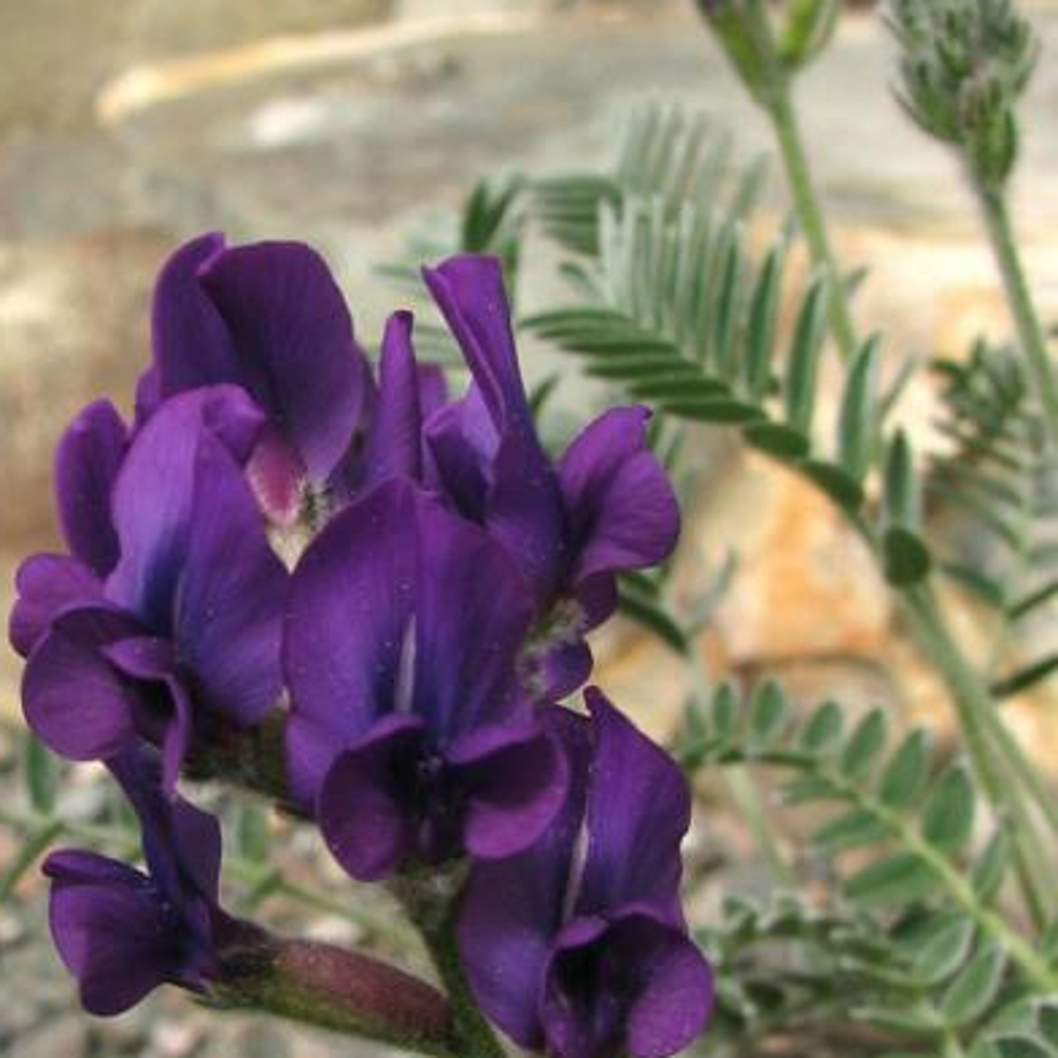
Which one is deeper in the image, the flower bud cluster at [360, 657] or the hairy green stem at [924, 605]?
A. the hairy green stem
B. the flower bud cluster
A
I need the length of the purple pea flower at [522, 479]. Roughly is fine.
2 centimetres.
How long is the flower petal at [495, 425]? Roughly is fine.
2 centimetres.
What's the actual width across the purple pea flower at [522, 479]? Roughly is fine.
1 centimetre.
What's the straight distance from the hairy green stem at [924, 605] over to the flower petal at [495, 425]?
A. 9 centimetres
B. 2 centimetres
C. 4 centimetres
A
